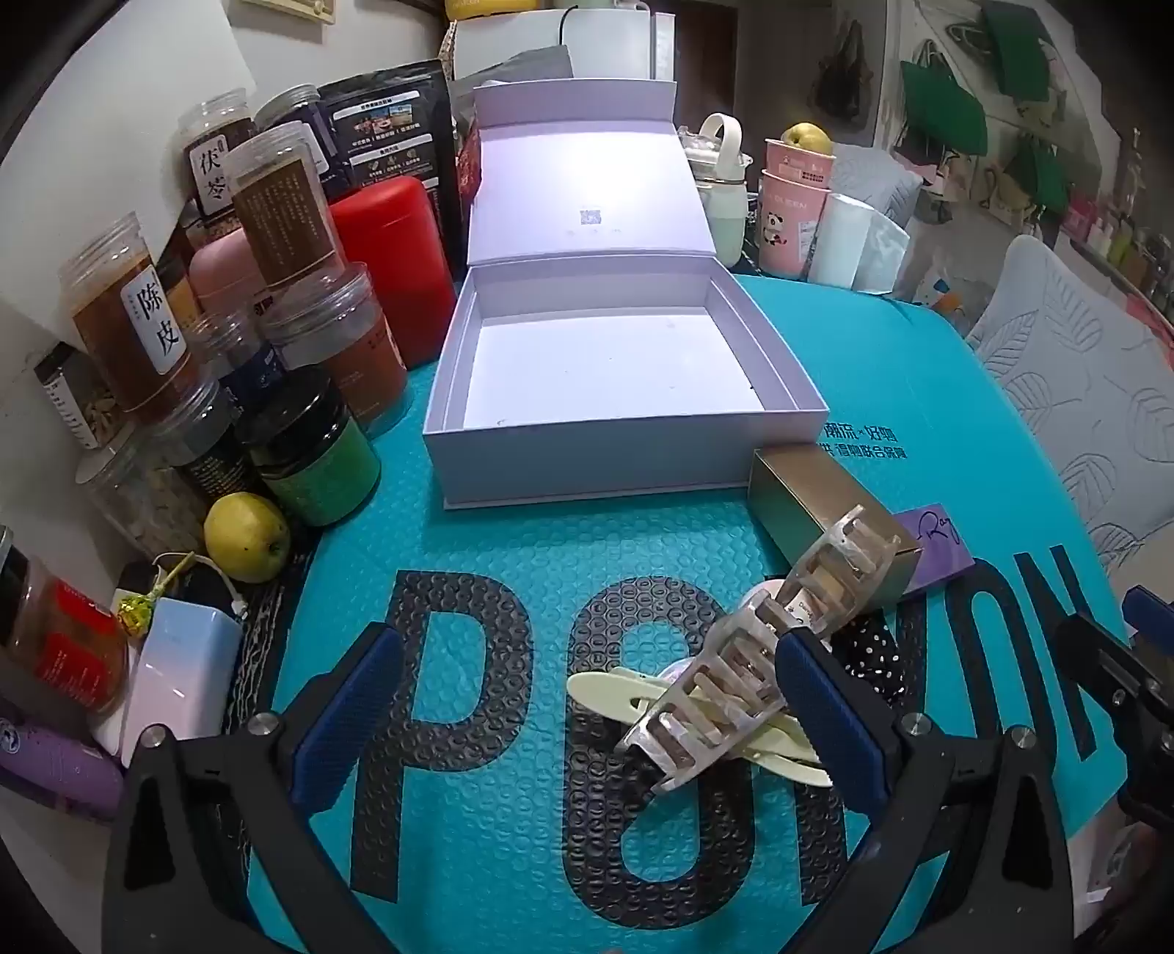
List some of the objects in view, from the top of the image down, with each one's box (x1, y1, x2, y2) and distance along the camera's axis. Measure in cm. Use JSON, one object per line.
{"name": "lavender open box", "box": [424, 80, 827, 507], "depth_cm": 35.6}
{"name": "clear plastic jar", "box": [223, 122, 344, 293], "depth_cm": 17.6}
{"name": "pink paper cup", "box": [765, 139, 834, 189], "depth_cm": 36.2}
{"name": "pink paper cup", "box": [757, 172, 828, 279], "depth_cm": 40.7}
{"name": "red plastic container", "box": [331, 175, 456, 368], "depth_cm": 25.9}
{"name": "clear plastic jar", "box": [263, 264, 408, 437], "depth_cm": 23.4}
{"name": "clear plastic jar", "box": [191, 307, 284, 418], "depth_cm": 22.7}
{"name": "green jar black lid", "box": [236, 365, 349, 470], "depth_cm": 20.3}
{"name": "gold cardboard box", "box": [748, 444, 921, 608], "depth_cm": 20.1}
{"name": "yellow apple", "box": [204, 492, 291, 583], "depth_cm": 20.0}
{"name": "purple card", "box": [895, 504, 974, 595], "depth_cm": 20.7}
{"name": "black polka dot scrunchie", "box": [831, 611, 905, 710], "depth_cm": 17.3}

